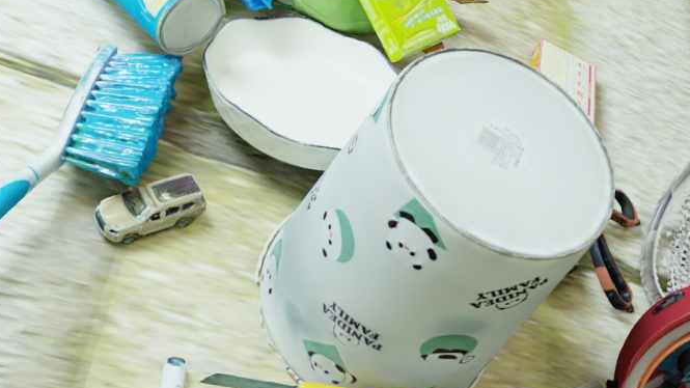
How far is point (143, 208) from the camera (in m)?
0.78
